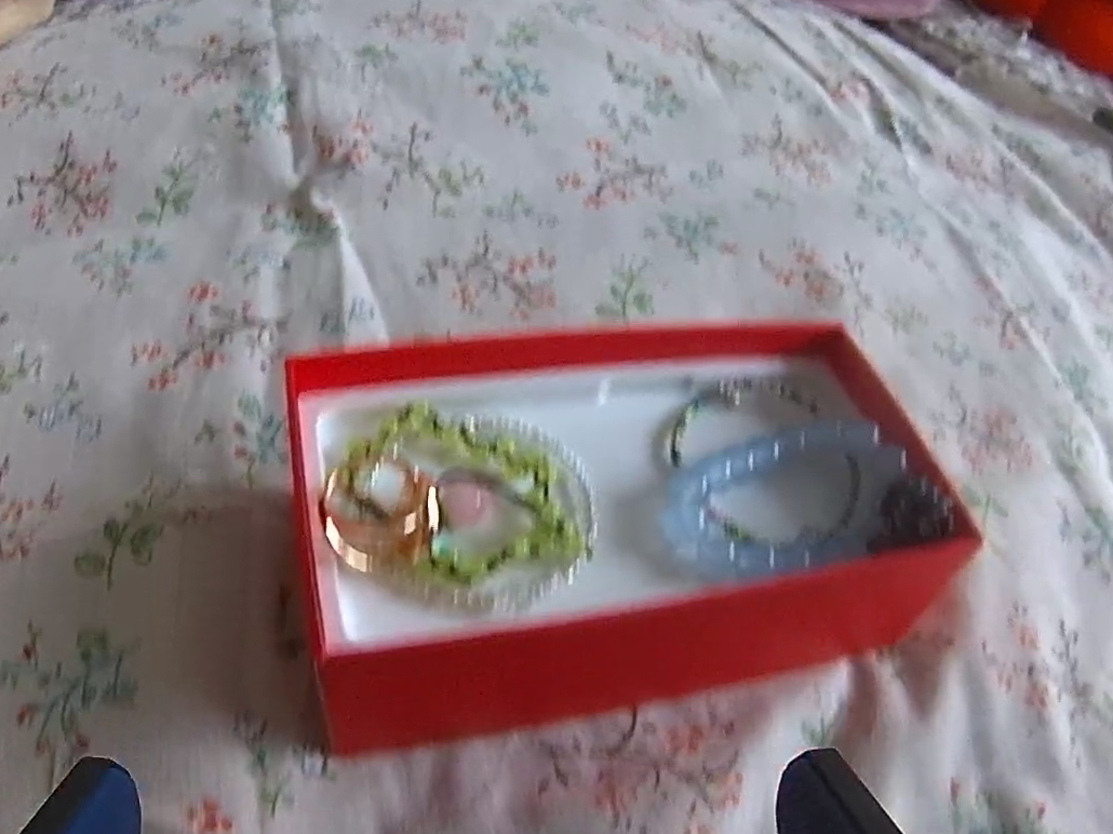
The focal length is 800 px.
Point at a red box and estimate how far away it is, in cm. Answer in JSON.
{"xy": [531, 671], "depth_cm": 17.7}
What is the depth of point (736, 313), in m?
0.31
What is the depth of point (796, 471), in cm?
22.1
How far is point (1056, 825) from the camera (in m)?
0.19
